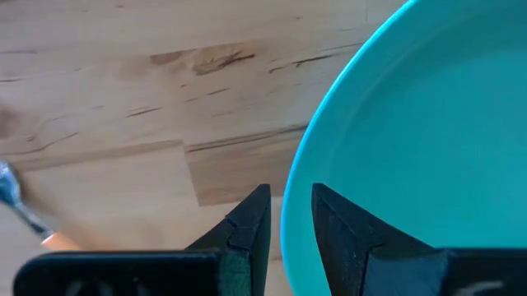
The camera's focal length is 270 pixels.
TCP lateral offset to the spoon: 0.141 m to the left
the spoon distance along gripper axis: 0.036 m
